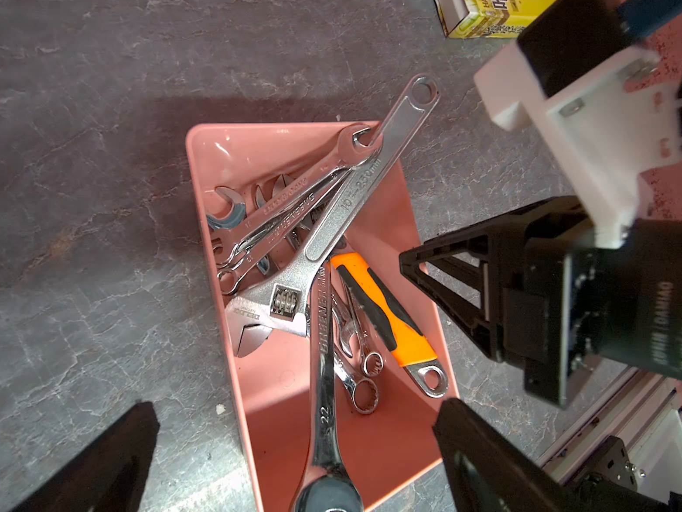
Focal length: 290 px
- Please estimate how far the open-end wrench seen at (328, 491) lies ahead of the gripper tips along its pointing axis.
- 0.025 meters
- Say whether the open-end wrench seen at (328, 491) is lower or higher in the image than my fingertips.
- Lower
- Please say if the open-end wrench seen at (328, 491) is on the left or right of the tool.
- Right
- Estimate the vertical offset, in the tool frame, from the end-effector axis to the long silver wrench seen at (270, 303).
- Down: 0.050 meters
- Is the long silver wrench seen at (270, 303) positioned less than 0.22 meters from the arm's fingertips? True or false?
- True
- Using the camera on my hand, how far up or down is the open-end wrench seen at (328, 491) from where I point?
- Down: 0.097 meters
